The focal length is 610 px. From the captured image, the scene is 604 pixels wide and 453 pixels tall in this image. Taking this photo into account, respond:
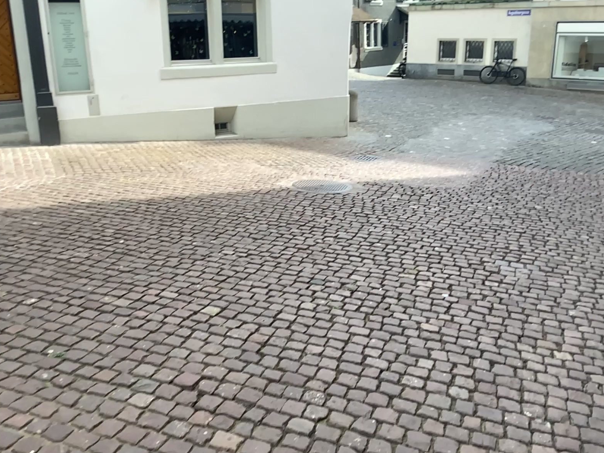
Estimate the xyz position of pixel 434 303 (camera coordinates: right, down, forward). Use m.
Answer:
(0.84, 0.49, 3.91)

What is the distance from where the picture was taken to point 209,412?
2585 mm

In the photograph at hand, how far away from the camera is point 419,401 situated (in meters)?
2.77

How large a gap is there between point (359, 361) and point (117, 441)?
1.26 meters

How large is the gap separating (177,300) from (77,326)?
0.64 metres

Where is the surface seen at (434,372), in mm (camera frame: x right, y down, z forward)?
(649, 715, 3026)

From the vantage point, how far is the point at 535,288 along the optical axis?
4.28 meters

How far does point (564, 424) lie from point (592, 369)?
2.02ft

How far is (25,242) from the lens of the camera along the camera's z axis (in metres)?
4.71

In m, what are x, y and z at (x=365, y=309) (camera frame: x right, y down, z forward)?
(0.39, 0.50, 3.75)

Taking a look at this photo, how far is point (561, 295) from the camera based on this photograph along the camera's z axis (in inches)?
165

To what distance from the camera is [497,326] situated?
3.62 metres

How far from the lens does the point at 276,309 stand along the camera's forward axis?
3.68 meters

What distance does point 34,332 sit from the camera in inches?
126

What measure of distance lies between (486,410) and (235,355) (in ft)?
3.97

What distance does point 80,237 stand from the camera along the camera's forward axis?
4.92 m

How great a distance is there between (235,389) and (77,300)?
1.39m
